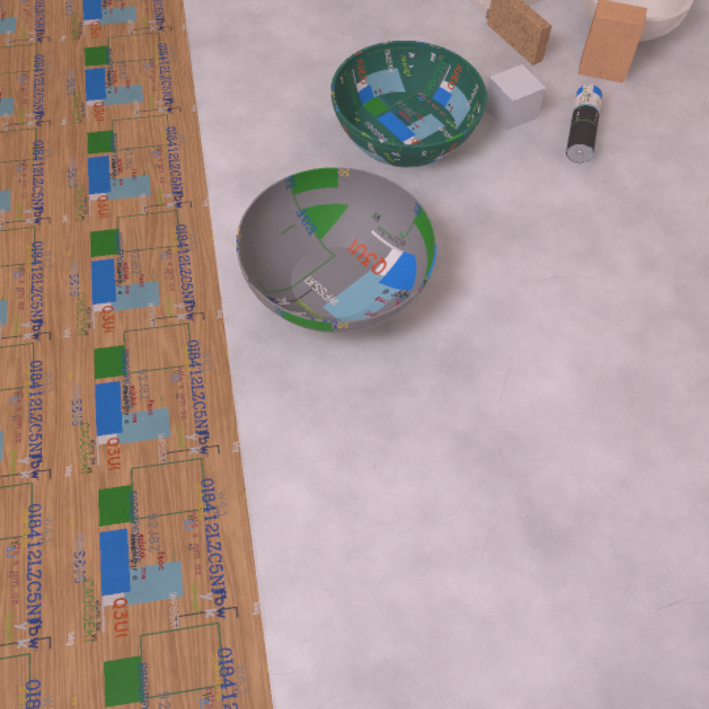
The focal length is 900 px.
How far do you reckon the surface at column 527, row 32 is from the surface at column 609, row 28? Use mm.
69
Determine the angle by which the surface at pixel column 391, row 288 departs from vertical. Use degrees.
55
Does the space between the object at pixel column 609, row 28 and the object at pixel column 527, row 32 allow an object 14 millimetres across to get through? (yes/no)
Yes
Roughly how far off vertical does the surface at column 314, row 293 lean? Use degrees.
90
